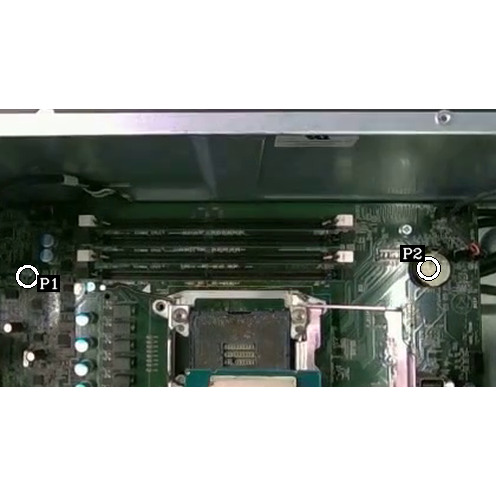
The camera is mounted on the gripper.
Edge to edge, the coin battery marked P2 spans 0.024 m.
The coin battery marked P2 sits 0.273 m from the camera.
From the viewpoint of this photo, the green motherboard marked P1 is 0.283 m away.
